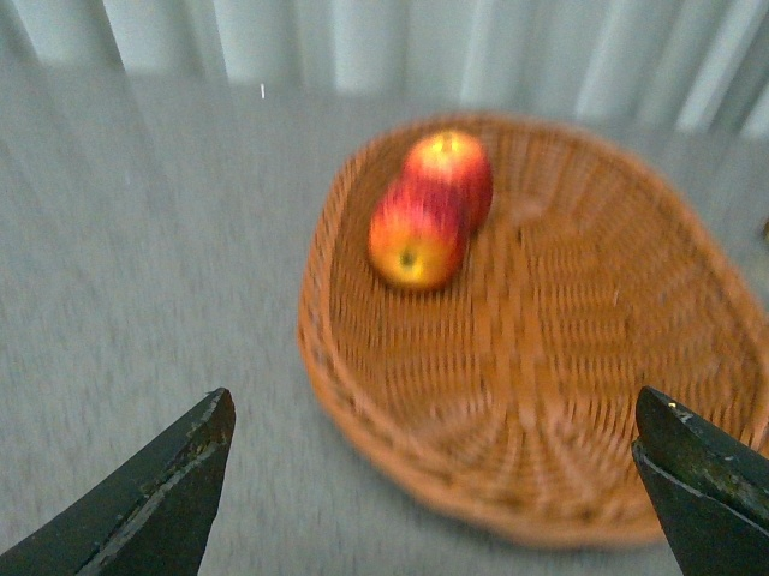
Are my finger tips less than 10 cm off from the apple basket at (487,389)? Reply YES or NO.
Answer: NO
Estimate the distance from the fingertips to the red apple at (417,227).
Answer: About 19.1 cm from the red apple at (417,227).
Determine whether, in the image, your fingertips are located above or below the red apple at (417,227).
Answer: The fingertips appear below the red apple at (417,227) in the image.
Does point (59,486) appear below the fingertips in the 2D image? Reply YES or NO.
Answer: YES.
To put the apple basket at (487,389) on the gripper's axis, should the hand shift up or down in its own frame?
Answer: Go down.
